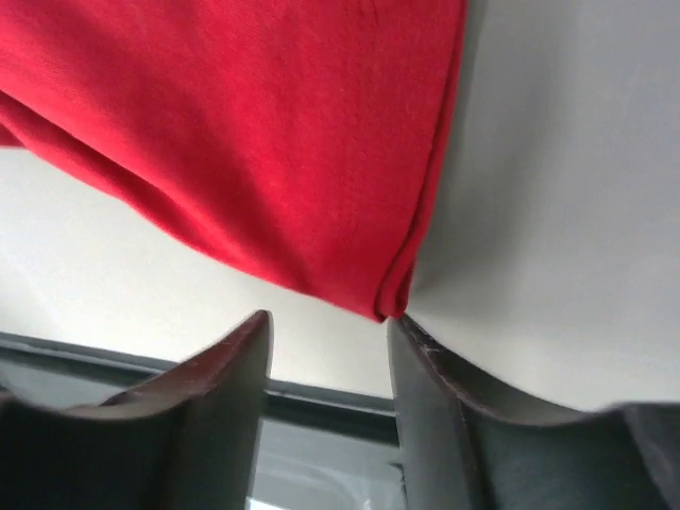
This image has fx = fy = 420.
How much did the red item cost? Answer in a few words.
Can't tell from the photo
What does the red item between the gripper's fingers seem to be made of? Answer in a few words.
Soft fabric
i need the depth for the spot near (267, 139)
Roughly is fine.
From the look of it, the spot near (267, 139) is 12 cm from the camera.
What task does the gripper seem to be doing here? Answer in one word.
Folding
